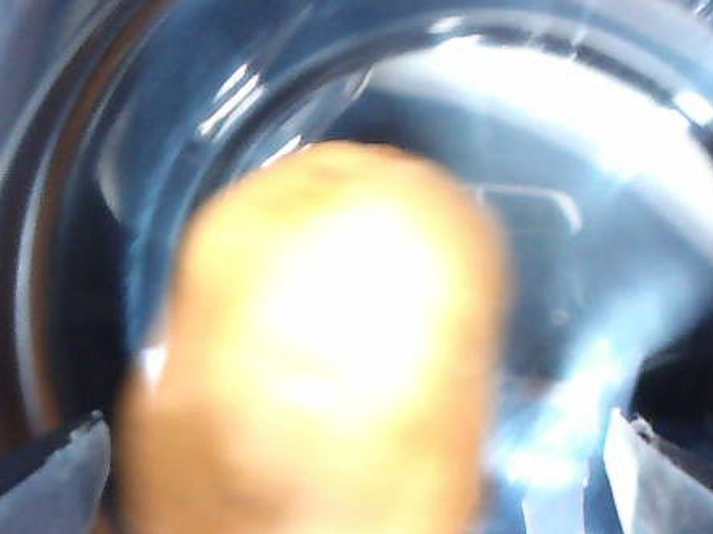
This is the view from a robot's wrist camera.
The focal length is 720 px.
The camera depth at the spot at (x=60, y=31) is 12.5cm.
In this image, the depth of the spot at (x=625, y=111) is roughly 16.7cm.
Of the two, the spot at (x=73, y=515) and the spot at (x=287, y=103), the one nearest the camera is the spot at (x=73, y=515).
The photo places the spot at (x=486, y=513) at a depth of 15.6cm.
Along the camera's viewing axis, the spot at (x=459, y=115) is 17.0cm out.
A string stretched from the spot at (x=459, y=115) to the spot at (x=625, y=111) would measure 3.8cm.
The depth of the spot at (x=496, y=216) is 16.7cm.
